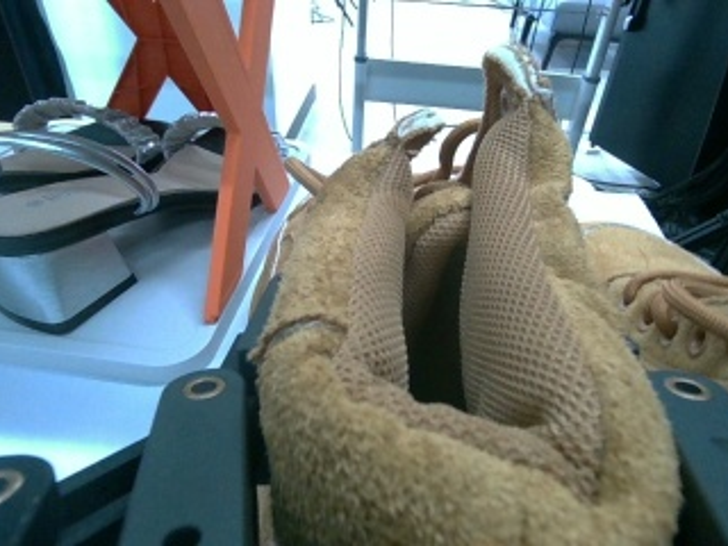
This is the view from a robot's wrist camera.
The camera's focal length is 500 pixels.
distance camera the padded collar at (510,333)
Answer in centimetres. The camera is 6.8 cm from the padded collar at (510,333).
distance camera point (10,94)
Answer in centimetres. The camera is 128.4 cm from point (10,94).
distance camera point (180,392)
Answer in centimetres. The camera is 7.5 cm from point (180,392).
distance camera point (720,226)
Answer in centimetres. The camera is 110.8 cm from point (720,226).
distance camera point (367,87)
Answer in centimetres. The camera is 165.4 cm from point (367,87).
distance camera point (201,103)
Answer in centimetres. The camera is 41.5 cm from point (201,103).
